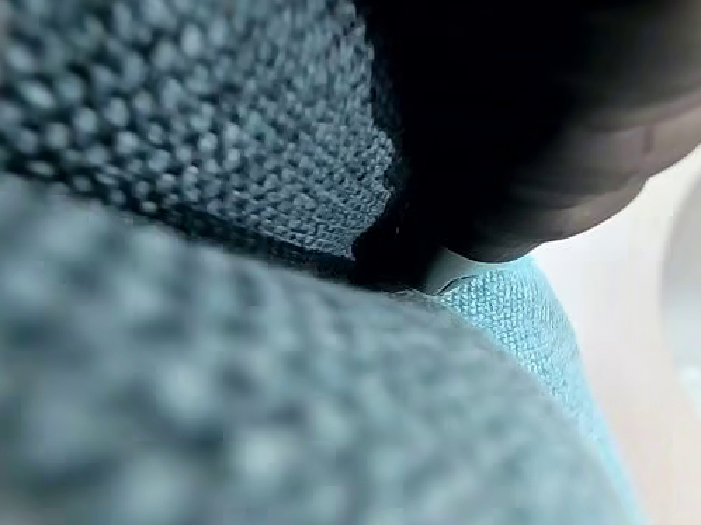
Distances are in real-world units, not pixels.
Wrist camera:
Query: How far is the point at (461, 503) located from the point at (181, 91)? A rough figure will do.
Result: About 3 in apart.
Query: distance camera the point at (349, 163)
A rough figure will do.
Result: It's 3 in away.
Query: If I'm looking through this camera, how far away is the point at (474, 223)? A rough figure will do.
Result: The depth is 3 in.
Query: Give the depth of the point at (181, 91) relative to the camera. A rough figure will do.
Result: It's roughly 2 in from the lens.
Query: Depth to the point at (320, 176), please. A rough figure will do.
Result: Its depth is about 3 in.
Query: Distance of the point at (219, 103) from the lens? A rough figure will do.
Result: It's about 2 in away.
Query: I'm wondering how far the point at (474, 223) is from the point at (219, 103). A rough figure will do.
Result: approx 2 in
